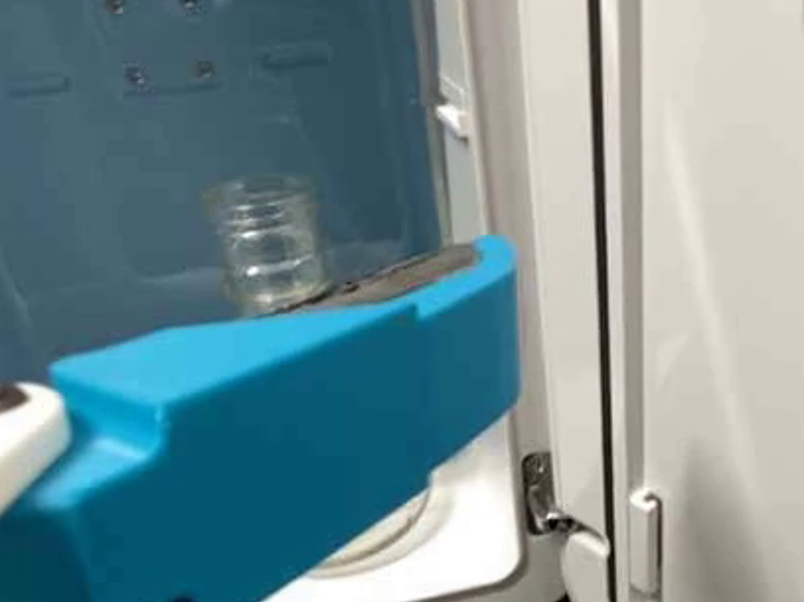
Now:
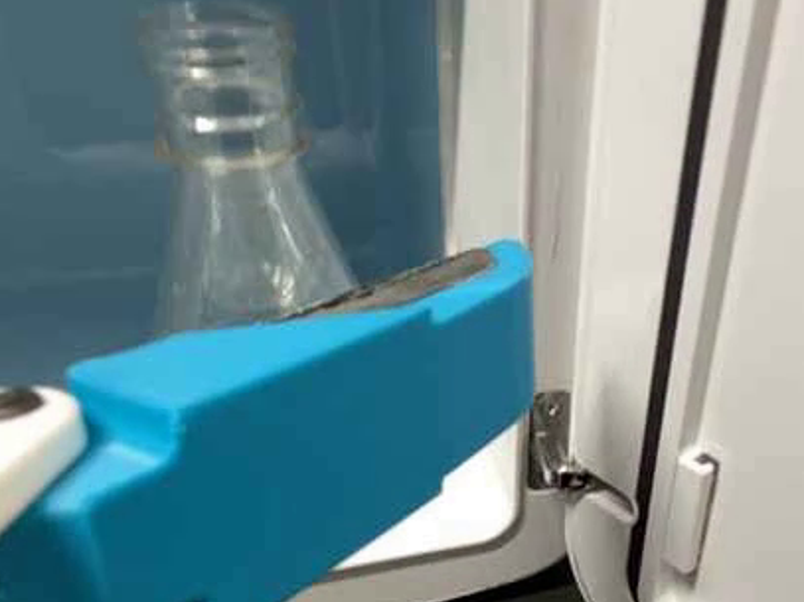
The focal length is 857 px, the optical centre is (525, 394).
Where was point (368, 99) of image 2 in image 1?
[396, 223]
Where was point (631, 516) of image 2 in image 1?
[605, 550]
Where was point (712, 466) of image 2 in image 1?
[655, 503]
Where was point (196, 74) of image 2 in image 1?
[246, 235]
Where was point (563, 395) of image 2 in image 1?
[547, 457]
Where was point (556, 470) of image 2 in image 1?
[545, 516]
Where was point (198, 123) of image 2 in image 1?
[249, 269]
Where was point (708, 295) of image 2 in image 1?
[630, 369]
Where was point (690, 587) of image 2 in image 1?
out of view
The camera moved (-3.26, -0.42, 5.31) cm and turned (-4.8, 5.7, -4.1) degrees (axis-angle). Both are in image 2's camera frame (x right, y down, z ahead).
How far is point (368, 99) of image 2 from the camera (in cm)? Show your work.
Match in image 1: (396, 223)
Lens distortion: small
With the camera's turn undone = (396, 223) rotated by (4.8, -5.7, 4.1) degrees = (319, 130)
Disparity in x = 319 - 368 = -49 px
Pixels from centre = 319 - 525 = -206 px
Depth = (focal length * move right - pixels from centre * move ahead) / disparity = (857 * (-3.26) - (-206) * 5.31) / (-49) = (-2793.82 - (-1093.86)) / (-49) = -1699.96 / (-49) = 34.7 cm
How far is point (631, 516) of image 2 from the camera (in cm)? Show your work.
Match in image 1: (605, 550)
Lens distortion: small
With the camera's turn undone = (605, 550) rotated by (4.8, -5.7, 4.1) degrees = (510, 479)
Disparity in x = 510 - 631 = -121 px
Pixels from centre = 510 - 525 = -15 px
Depth = (focal length * move right - pixels from centre * move ahead) / disparity = (857 * (-3.26) - (-15) * 5.31) / (-121) = (-2793.82 - (-79.65)) / (-121) = -2714.17 / (-121) = 22.4 cm
